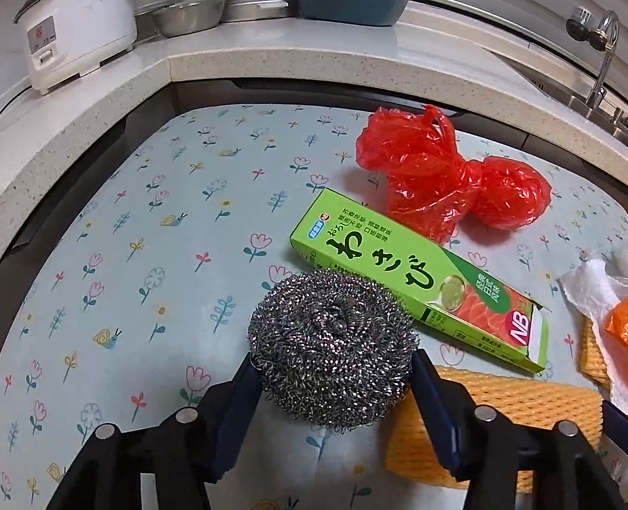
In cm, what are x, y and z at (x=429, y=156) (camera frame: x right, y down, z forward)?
(7.0, -6.1, 16.8)

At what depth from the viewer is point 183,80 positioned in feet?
1.129

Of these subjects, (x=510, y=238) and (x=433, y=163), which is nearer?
(x=433, y=163)

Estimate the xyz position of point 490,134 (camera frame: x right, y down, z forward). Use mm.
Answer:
(227, -163, 322)

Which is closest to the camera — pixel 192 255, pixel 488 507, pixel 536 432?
pixel 488 507

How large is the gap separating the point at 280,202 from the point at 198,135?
16.0 cm

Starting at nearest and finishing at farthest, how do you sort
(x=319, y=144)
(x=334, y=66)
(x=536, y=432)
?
1. (x=536, y=432)
2. (x=319, y=144)
3. (x=334, y=66)

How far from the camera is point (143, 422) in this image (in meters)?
0.119

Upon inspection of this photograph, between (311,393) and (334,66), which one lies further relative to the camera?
(334,66)

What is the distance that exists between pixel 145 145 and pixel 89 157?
7.6 cm

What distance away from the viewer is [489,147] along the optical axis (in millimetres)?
302

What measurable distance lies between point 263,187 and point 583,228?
1.068 ft

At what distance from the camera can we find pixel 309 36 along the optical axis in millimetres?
355

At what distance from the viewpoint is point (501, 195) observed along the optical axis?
167 millimetres

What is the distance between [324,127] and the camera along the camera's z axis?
11.86 inches

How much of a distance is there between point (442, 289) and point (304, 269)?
81 mm

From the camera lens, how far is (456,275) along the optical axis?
0.495 feet

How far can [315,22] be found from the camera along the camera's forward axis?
47.9cm

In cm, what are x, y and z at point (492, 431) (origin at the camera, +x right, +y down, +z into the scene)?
(4.7, 4.6, 5.9)

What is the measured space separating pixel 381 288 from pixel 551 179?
0.316m

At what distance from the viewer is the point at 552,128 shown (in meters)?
0.278

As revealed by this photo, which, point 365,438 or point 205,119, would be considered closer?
point 365,438

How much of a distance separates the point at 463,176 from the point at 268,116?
0.237m
